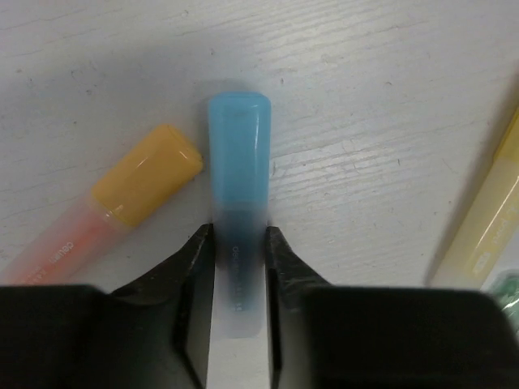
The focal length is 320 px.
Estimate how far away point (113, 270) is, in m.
0.152
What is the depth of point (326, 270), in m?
0.165
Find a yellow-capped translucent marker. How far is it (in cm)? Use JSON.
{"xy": [165, 161], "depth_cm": 12.1}
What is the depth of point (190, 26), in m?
0.120
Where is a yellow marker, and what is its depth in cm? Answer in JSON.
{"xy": [491, 222], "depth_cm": 15.0}
